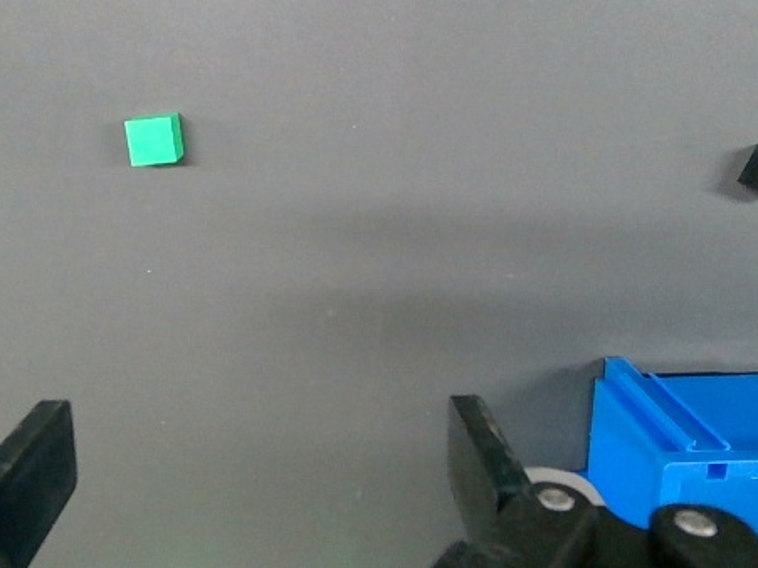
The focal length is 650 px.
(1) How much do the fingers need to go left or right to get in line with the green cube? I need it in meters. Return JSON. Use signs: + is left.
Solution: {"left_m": 0.104}
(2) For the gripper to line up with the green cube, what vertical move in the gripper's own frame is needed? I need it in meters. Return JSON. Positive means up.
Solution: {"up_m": 0.077}
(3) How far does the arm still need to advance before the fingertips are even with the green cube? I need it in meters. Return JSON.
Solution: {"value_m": 0.343}
